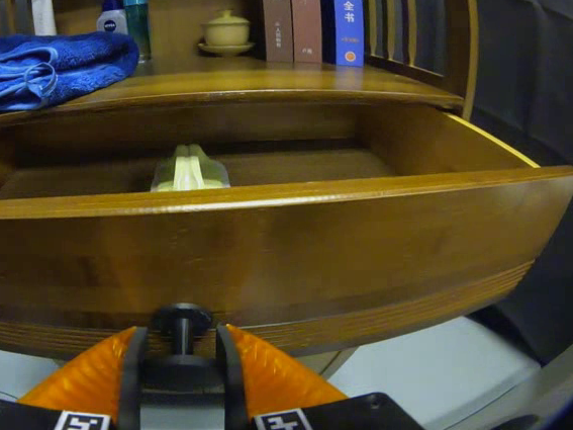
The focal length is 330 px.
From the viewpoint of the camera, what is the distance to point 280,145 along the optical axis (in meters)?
0.391

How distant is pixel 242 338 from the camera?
12.6cm

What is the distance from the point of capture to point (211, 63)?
360 mm

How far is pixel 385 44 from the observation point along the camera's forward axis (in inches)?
14.45

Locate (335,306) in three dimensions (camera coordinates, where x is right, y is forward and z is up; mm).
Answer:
(26, 158, -51)

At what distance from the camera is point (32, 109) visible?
0.182m

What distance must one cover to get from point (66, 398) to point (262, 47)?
0.452 meters

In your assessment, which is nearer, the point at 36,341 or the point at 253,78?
the point at 36,341

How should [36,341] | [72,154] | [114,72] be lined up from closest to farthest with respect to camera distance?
1. [36,341]
2. [114,72]
3. [72,154]

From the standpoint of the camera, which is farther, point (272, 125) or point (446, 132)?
point (272, 125)

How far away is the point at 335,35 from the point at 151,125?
0.871 ft

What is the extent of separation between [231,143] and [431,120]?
22.8 cm

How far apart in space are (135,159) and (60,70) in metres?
0.159

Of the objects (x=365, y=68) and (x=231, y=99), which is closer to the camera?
(x=231, y=99)

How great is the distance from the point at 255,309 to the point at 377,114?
32.7 centimetres

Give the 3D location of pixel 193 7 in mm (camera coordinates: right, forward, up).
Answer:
(-123, 424, 387)

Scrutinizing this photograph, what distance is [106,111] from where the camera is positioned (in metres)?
0.206

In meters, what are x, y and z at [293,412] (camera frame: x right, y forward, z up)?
(0.007, 0.074, -0.059)

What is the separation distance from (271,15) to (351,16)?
0.103m

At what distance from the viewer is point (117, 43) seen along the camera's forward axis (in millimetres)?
263

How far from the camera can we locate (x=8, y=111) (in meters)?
0.180

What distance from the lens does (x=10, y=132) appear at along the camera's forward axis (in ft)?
0.945

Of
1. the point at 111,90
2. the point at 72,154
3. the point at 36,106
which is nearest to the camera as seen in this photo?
the point at 36,106
